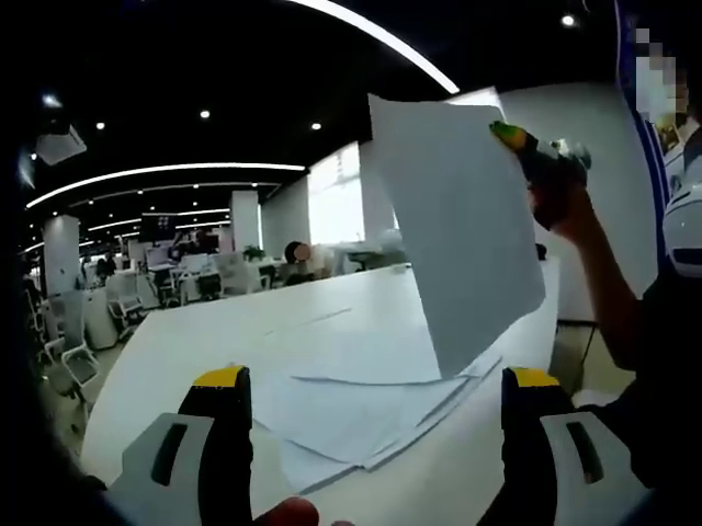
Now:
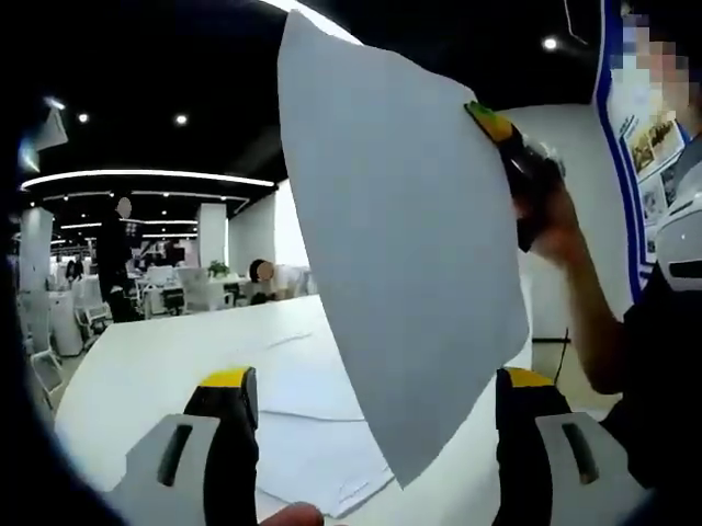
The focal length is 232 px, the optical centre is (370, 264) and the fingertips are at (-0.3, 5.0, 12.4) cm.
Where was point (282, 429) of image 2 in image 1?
[319, 393]
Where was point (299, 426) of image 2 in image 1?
[336, 390]
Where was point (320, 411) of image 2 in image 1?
[355, 377]
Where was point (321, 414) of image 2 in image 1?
[356, 379]
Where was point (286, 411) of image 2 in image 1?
[323, 377]
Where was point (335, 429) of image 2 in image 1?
[368, 392]
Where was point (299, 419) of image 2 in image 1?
[336, 383]
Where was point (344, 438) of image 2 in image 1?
[377, 400]
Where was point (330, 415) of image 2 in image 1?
[364, 380]
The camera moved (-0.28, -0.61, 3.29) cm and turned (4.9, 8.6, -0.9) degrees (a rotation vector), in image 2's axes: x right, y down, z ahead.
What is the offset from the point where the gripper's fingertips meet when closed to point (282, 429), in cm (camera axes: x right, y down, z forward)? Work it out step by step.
Match in image 1: (319, 393)
Lens distortion: too large to triangulate
Depth by eye ≈ 22.9 cm
Right of the camera ≈ -11.5 cm
Down from the camera ≈ 21.5 cm
Offset = (right, down, depth) − fingertips = (-11.5, 21.5, 22.9) − (-0.3, 5.0, 12.4) = (-11.2, 16.5, 10.5) cm
Is that point where the fingertips would close? no
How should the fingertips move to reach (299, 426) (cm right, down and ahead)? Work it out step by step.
Match in image 1: (336, 390)
Lens distortion: too large to triangulate
Depth by eye ≈ 23.8 cm
Right of the camera ≈ -9.2 cm
Down from the camera ≈ 21.3 cm
Offset = (right, down, depth) − fingertips = (-9.2, 21.3, 23.8) − (-0.3, 5.0, 12.4) = (-8.9, 16.3, 11.4) cm
Is that point where the fingertips would close? no
